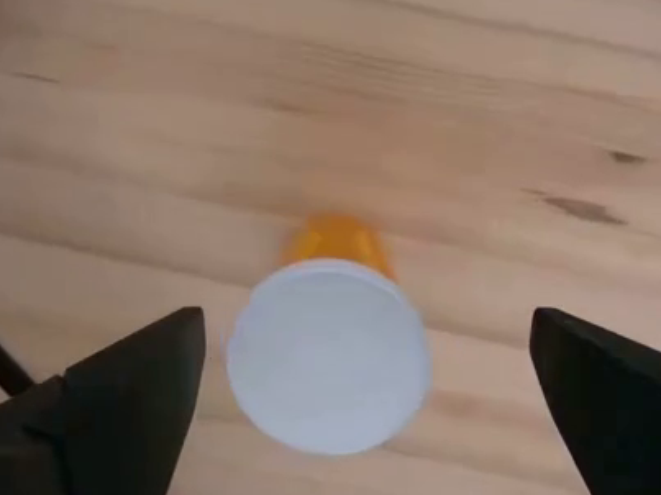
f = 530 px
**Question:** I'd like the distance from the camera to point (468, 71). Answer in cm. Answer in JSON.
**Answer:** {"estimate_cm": 16.1}

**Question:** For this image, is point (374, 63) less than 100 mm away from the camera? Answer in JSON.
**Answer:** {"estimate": false}

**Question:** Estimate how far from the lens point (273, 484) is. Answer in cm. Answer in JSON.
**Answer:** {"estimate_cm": 20.3}

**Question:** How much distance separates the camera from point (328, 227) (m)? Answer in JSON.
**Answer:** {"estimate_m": 0.175}

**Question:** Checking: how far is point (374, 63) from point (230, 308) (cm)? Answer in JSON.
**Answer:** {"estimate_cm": 9.4}

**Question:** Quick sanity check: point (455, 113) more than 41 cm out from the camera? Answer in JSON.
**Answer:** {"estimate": false}

